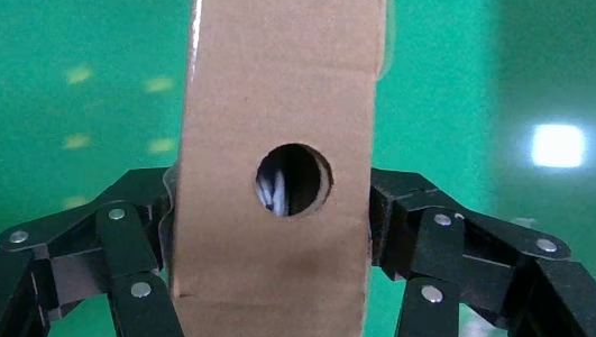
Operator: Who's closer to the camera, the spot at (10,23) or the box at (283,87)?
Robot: box at (283,87)
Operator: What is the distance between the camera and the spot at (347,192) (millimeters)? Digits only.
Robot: 129
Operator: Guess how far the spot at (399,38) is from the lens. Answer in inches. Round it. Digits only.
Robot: 22
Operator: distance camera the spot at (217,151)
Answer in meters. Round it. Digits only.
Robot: 0.12
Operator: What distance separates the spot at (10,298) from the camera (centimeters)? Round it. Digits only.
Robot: 8
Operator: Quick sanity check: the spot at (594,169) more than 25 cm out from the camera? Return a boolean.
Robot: true
